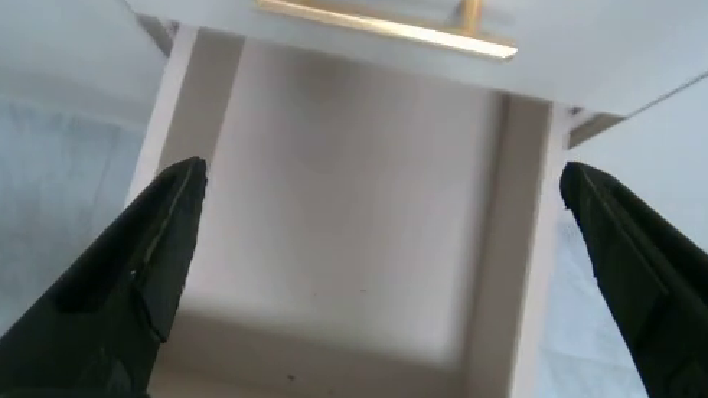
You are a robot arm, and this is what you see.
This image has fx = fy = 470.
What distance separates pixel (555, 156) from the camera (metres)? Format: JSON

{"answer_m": 0.435}

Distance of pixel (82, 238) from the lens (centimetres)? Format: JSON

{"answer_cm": 93.1}

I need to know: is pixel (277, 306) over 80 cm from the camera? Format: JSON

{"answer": false}

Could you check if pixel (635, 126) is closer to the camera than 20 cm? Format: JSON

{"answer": false}

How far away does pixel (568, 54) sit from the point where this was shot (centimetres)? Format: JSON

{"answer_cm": 32.5}

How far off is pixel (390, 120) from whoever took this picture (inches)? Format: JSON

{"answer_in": 22.1}

